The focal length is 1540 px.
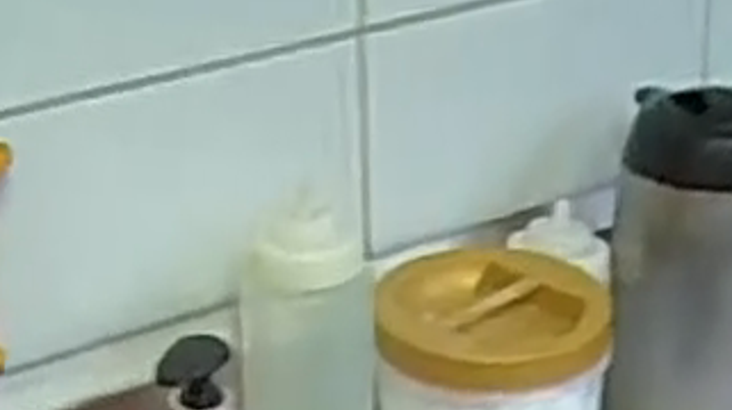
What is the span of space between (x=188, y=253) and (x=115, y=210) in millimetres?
87

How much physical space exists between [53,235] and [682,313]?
397 mm

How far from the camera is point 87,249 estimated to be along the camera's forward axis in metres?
0.93

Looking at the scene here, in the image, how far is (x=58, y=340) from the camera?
98.6cm

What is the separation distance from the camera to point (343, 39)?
3.192ft

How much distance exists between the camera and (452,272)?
97.9 cm

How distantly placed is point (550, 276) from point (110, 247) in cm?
27.8

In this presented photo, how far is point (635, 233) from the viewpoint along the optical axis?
102.4 cm

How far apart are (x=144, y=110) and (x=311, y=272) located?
13.5cm

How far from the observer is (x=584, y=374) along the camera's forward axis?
89.8 centimetres

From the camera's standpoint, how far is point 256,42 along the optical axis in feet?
3.25

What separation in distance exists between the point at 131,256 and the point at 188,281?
2.83 inches

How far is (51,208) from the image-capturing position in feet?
2.92

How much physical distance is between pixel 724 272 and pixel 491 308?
156 millimetres

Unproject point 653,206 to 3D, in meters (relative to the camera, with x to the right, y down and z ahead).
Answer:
(0.182, 0.002, 1.011)

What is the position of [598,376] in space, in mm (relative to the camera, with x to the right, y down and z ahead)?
(133, 100, 903)

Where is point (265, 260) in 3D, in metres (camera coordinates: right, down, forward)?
(-0.056, 0.031, 0.861)

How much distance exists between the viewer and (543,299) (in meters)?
0.97
